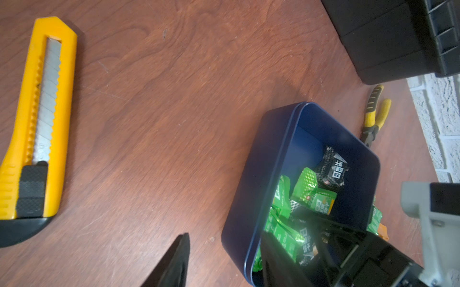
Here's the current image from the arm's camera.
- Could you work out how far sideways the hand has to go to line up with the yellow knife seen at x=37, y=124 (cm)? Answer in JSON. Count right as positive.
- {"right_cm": -13.8}
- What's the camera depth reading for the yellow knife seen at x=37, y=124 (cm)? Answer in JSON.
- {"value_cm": 11.7}
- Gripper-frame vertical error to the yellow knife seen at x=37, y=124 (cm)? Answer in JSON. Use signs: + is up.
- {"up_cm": 4.9}
